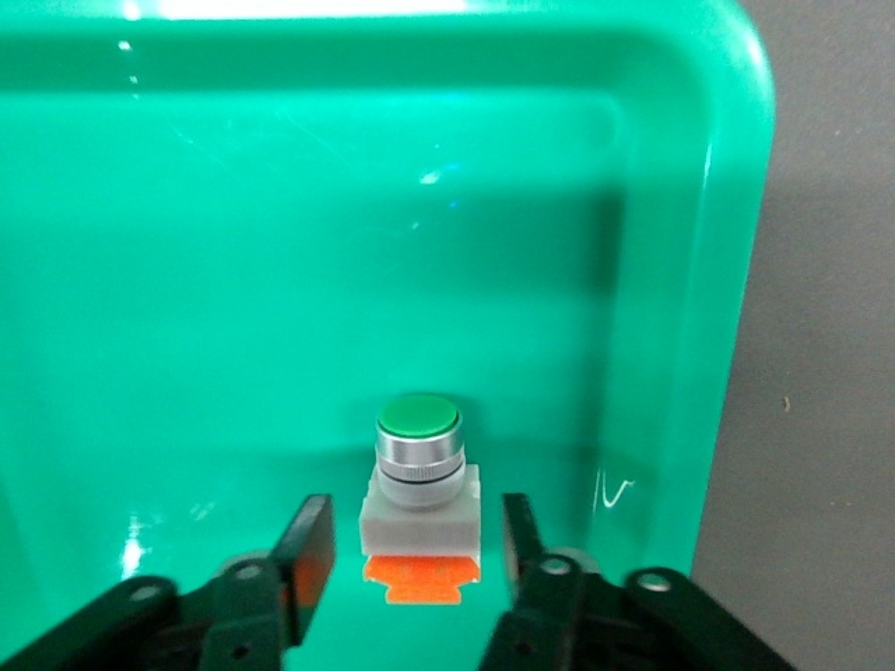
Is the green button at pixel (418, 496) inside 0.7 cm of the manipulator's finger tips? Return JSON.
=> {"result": false}
